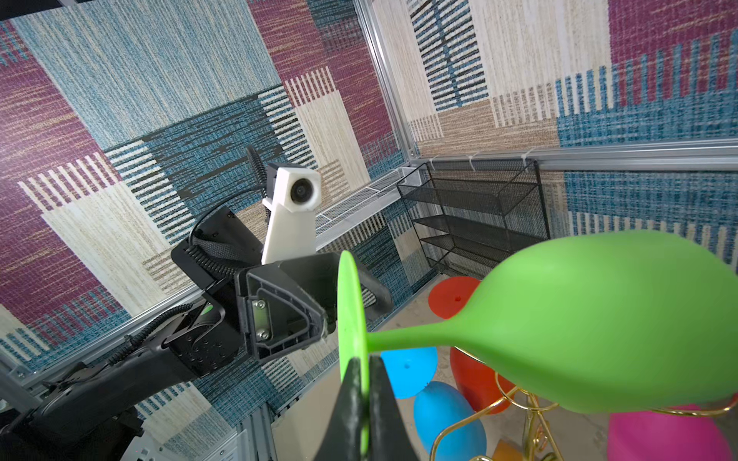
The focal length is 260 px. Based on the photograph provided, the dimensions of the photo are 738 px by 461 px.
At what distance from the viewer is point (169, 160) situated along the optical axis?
0.57 meters

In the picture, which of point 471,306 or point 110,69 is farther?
point 110,69

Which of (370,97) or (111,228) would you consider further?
(370,97)

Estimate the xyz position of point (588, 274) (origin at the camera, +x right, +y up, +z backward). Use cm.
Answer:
(9.3, -1.9, -10.8)

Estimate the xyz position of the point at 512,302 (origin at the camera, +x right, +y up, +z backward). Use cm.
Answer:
(6.6, -3.1, -11.6)

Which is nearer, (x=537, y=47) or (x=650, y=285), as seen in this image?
(x=650, y=285)

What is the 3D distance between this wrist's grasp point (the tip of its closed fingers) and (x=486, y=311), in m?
0.06

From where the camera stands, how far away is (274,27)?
2.055 feet

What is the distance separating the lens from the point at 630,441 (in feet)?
0.77

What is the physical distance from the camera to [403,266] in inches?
36.78

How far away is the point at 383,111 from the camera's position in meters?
0.81

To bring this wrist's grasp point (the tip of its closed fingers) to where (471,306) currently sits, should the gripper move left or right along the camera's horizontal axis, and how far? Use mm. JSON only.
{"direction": "right", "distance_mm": 53}

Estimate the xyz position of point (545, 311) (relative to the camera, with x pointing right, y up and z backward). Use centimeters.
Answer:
(7.5, -3.3, -10.8)

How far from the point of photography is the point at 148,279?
23.08 inches

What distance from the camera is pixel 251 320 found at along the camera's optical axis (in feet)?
0.65

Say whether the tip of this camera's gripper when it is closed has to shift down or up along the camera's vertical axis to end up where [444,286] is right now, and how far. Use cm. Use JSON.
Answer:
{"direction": "down", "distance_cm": 2.6}

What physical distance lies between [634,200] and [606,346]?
51.7 centimetres

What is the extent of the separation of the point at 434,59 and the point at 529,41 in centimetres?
22.0

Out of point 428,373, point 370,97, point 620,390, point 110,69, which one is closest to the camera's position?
point 620,390

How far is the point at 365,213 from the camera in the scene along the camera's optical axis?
0.72m

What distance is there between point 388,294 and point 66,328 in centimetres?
73.6

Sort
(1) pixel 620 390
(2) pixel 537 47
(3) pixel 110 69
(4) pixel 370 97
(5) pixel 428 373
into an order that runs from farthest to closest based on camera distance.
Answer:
1. (4) pixel 370 97
2. (3) pixel 110 69
3. (2) pixel 537 47
4. (5) pixel 428 373
5. (1) pixel 620 390

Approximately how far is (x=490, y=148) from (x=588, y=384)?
1.988ft

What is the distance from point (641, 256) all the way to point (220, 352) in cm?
34.2

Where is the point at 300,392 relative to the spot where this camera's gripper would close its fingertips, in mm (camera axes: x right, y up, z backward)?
(-200, -428, -710)

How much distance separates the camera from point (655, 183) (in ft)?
1.36

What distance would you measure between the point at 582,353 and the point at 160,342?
0.37 meters
